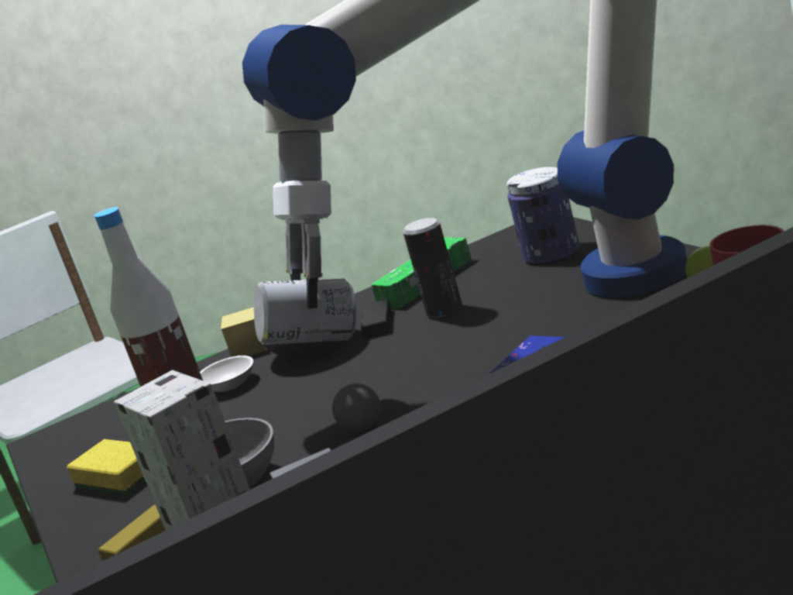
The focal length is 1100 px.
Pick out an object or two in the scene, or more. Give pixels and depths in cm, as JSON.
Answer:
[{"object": "ball", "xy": [356, 407], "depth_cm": 124.0}]

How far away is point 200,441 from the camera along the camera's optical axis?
992 millimetres

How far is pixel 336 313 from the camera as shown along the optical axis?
1280 millimetres

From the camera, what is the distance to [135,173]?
3903 millimetres

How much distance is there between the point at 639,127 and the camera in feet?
4.515

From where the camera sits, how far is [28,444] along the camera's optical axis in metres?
1.518

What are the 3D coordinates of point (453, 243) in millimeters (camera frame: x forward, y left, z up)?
(1698, -88, 83)

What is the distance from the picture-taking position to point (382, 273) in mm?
3929

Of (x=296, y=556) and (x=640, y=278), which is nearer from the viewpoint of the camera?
(x=296, y=556)

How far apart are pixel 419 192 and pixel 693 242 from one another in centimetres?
95.4

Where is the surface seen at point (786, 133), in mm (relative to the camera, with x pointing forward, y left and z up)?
(3565, -1269, 533)

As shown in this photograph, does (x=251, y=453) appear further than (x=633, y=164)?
No

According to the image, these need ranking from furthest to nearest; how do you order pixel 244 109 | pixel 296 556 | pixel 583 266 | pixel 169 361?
pixel 244 109 > pixel 583 266 > pixel 169 361 > pixel 296 556

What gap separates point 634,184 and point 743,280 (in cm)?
60.6

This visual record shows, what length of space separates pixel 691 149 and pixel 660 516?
3.007 meters

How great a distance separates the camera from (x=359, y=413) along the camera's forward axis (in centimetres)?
124.0

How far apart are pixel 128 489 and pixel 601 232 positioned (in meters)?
0.676

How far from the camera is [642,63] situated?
53.40 inches
